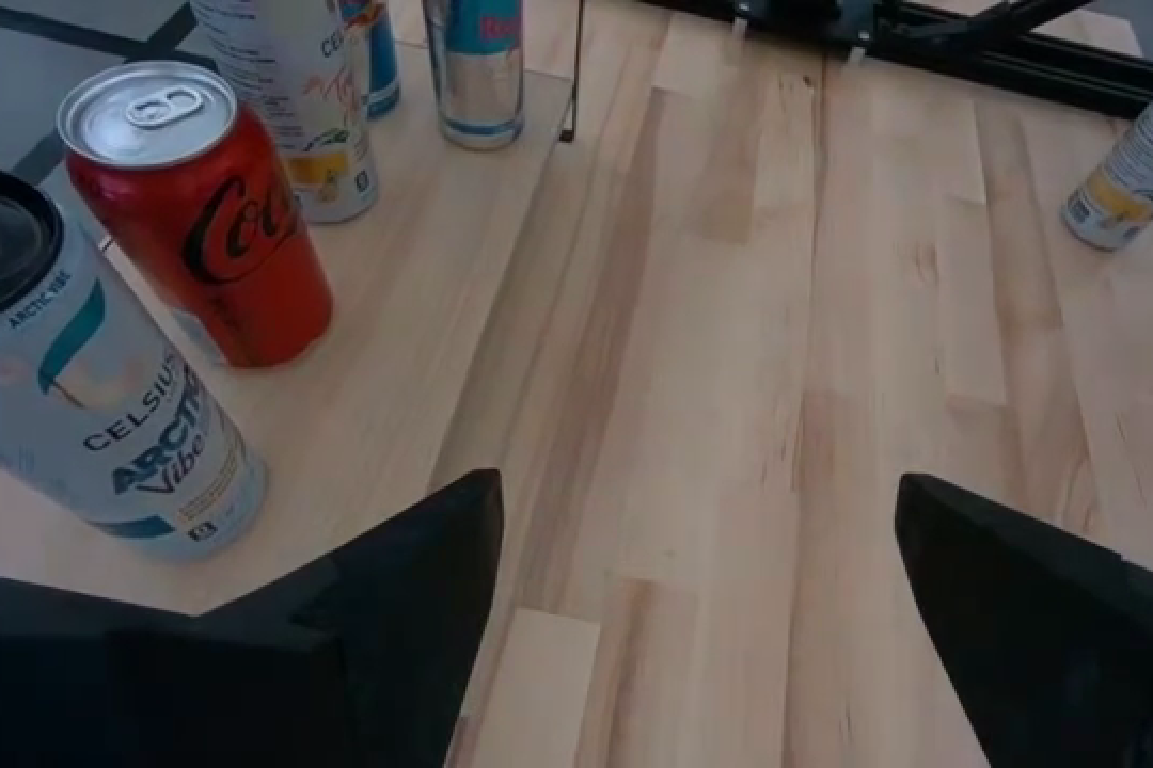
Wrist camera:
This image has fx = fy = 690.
<question>From the viewpoint of someone looking back toward the camera, is the blue can at <460, 45> left of the red can at <174, 167>?</question>
<answer>Yes.</answer>
<question>Suppose a depth-based mist overlay is applied to the picture. Which of the red can at <174, 167> or the blue can at <460, 45> would be hidden more by the mist?</question>
<answer>The blue can.</answer>
<question>Ranking the objects by how close they appear to the image's bottom edge, closest first, does the blue can at <460, 45> rank above the red can at <174, 167>?</question>
<answer>No.</answer>
<question>If a scanner read the photo column by column starting from the left, which would it reach first: the blue can at <460, 45> or the red can at <174, 167>?</question>
<answer>The red can.</answer>
